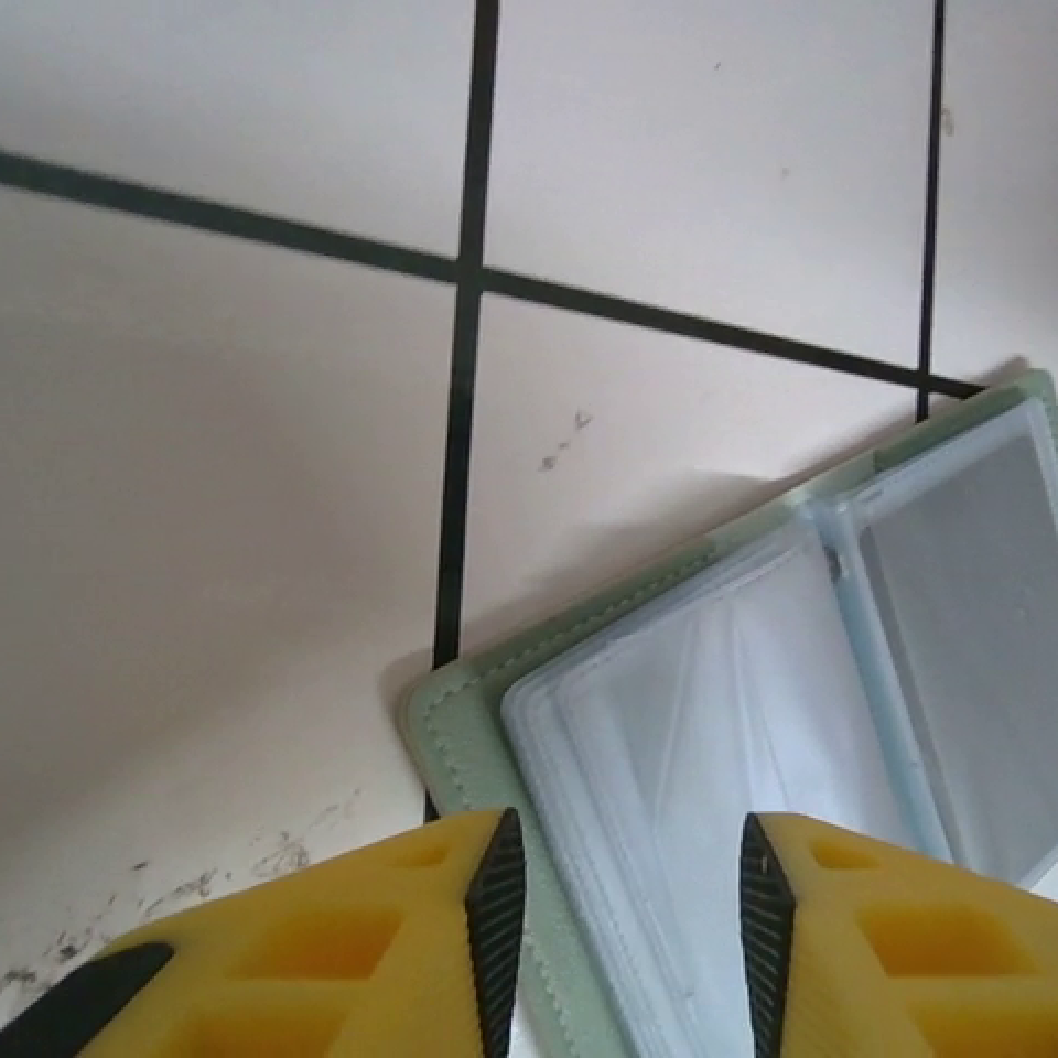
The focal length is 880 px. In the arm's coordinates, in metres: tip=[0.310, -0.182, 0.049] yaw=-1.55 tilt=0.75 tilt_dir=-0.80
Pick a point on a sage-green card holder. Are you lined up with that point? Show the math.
Sage-green card holder: pixel (876, 655)
Where the gripper would land if it went straight down: (480, 775)
Gap right in the image ≈ 0.079 m
Gap up in the image ≈ 0.012 m
Image right, in the arm's axes = (cos(yaw), sin(yaw)) = (cos(-1.55), sin(-1.55)) = (0.021, -1.000)
Image up, in the arm's axes = (-sin(yaw), cos(yaw)) = (1.000, 0.021)
Move = gap right * image right + gap up * image up = 0.079 * (0.021, -1.000) + 0.012 * (1.000, 0.021) = (0.014, -0.079) m
Target = tip + move = (0.310, -0.182) + (0.014, -0.079) = (0.324, -0.261) m
Distance to move = sqrt(0.014^2 + (-0.079)^2) = 0.080 m
Lined up (within 0.02 m)? 0.080 >= 0.02, so no
